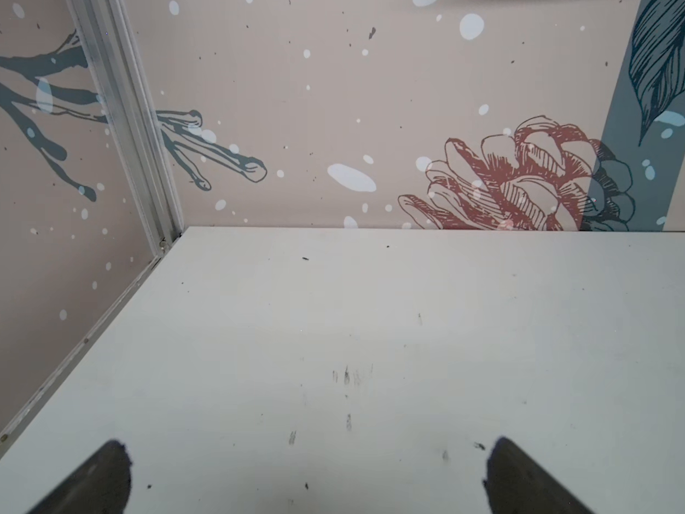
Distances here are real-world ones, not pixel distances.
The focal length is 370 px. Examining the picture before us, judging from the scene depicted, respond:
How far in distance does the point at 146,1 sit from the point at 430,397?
473mm

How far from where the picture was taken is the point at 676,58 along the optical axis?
39.9cm

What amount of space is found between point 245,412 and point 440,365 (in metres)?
0.152

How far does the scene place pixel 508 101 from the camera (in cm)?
42.7

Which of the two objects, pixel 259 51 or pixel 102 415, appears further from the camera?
pixel 259 51

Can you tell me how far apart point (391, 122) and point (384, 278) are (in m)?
0.180

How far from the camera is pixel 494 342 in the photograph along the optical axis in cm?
31.9

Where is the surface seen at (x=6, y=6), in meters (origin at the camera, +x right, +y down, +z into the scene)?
(-0.299, -0.208, 0.291)

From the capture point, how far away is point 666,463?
0.244 m

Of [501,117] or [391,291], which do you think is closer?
[391,291]

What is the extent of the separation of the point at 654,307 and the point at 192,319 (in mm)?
411

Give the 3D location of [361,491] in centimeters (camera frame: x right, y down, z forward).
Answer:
(1.0, 13.1, 22.7)

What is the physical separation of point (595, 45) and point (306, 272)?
1.202ft

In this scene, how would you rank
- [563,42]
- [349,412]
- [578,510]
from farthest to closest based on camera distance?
[563,42] > [349,412] > [578,510]

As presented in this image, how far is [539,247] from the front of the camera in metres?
0.424

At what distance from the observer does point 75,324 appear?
0.383 m

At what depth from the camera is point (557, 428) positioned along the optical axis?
261 mm

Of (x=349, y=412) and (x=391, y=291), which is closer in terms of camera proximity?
(x=349, y=412)

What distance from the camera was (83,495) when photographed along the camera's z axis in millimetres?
70

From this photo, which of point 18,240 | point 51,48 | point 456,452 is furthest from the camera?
point 51,48

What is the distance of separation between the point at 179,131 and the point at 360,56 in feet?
0.808

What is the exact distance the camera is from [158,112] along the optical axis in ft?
1.473

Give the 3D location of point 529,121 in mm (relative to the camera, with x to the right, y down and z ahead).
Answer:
(208, -143, 436)
